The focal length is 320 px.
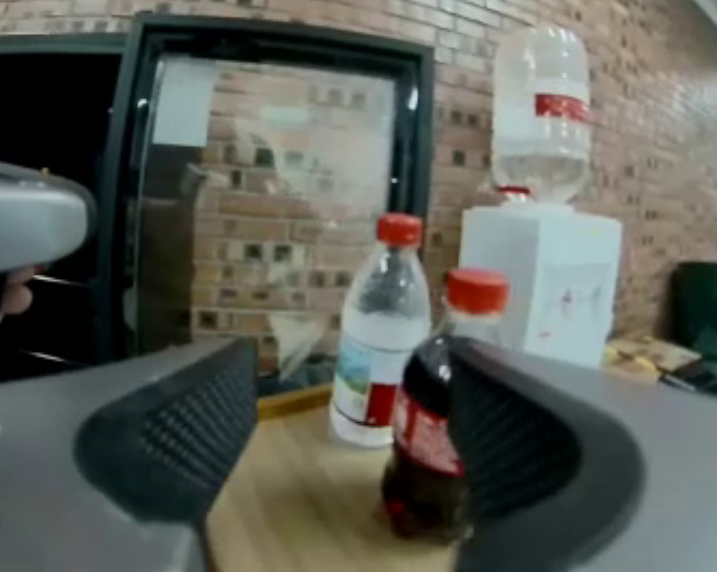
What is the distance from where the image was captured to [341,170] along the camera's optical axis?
0.37 metres

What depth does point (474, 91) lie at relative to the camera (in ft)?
2.66

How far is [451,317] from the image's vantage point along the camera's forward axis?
0.15m

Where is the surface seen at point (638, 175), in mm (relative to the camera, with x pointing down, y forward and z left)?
(-395, 1104, -1224)

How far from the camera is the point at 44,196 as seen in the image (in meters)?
0.07

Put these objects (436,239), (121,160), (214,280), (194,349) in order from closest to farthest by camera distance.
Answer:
1. (194,349)
2. (121,160)
3. (214,280)
4. (436,239)

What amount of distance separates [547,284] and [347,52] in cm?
56.7

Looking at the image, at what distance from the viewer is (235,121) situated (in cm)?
32.7

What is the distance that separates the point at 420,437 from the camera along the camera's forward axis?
0.499ft

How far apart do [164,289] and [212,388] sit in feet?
1.12

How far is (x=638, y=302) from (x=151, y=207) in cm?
180.0

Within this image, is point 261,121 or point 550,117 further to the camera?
point 550,117

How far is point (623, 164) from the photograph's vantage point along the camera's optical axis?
1060 mm

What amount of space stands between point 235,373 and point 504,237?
0.69m

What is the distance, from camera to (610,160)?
103.2 cm

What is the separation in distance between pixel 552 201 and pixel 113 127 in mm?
835

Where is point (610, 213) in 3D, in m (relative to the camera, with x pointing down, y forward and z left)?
(-0.226, 1.091, -1.001)

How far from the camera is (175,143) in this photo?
0.32 m

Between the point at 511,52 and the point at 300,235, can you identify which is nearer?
the point at 300,235

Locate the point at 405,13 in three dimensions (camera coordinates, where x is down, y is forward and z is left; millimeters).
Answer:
(-751, 695, -145)

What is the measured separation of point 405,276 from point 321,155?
214 millimetres

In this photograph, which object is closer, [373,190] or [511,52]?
[373,190]

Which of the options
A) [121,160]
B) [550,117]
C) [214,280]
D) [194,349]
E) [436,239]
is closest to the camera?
[194,349]
